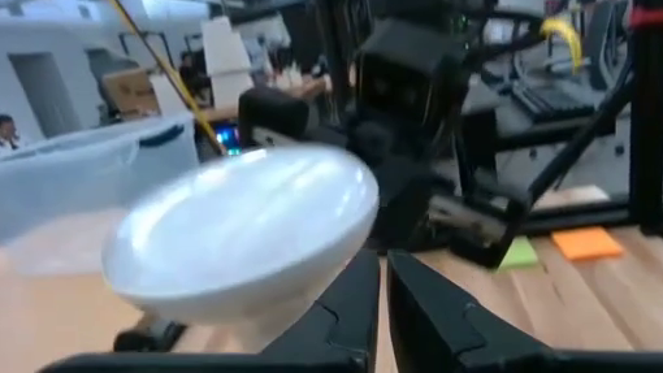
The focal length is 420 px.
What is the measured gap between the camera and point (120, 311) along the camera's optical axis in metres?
0.681

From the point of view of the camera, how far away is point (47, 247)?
85.3 cm

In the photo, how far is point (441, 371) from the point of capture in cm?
6.5

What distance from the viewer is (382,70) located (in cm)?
26.1

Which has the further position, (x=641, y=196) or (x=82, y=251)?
(x=82, y=251)

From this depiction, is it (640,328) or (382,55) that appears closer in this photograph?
(382,55)

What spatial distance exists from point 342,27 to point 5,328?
2.857ft

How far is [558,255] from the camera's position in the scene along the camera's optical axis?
565 mm

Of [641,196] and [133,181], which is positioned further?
[133,181]

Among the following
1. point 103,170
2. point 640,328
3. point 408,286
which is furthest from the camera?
point 103,170

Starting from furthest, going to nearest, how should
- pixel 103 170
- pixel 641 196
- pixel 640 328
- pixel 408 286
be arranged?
pixel 103 170 → pixel 641 196 → pixel 640 328 → pixel 408 286

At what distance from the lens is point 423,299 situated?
74 mm

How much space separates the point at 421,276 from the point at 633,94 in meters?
0.591

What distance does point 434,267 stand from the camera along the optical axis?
2.010 feet

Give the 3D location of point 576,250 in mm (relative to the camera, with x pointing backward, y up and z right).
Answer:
(-557, -87, 335)

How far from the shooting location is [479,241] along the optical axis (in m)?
0.266

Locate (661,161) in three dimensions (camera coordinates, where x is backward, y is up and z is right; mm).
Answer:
(-539, 33, 440)

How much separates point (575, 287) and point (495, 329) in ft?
1.714

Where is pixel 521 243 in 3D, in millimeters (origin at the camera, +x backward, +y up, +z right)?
(-607, -85, 281)

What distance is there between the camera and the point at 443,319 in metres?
0.066

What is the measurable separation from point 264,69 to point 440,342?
241.7 cm

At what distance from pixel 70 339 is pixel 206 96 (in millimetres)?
1805

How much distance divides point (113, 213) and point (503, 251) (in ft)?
2.459
